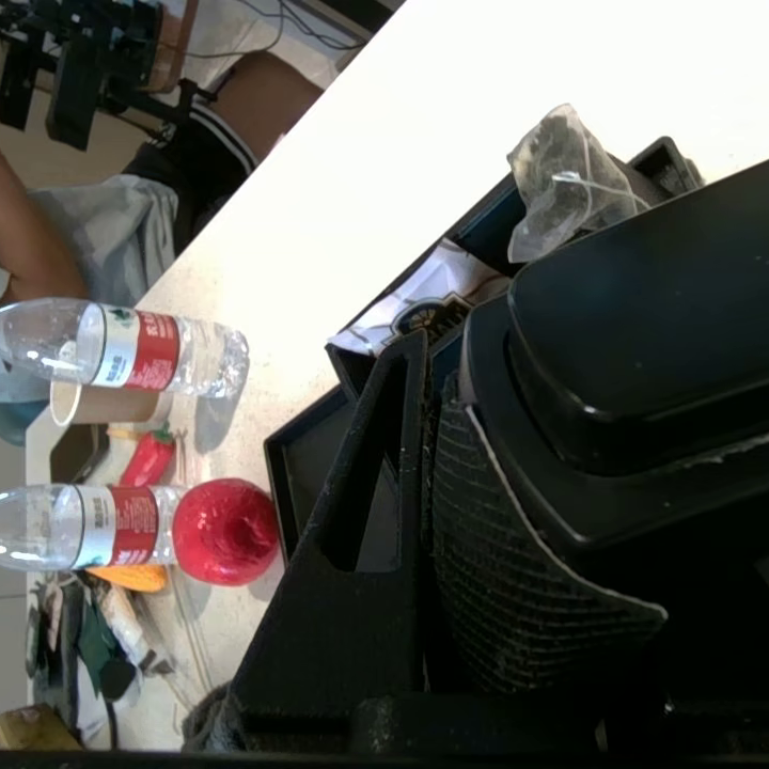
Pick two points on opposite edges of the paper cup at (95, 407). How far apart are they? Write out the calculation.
Physical span ≈ 10.2 cm
Opposite edges: (51, 403), (163, 414)
Span in pixels = √((163 − 51)² + (414 − 403)²) = 113 px
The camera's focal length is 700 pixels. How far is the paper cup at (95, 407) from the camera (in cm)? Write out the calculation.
Depth = focal length × physical span / span in pixels = 700 × 10.2 / 113 = 63.2 cm
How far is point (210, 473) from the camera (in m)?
0.621
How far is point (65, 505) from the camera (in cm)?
51.1
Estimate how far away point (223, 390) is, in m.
0.598
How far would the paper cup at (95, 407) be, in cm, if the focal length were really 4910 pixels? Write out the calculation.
Depth = focal length × physical span / span in pixels = 4910 × 10.2 / 113 = 443.2 cm
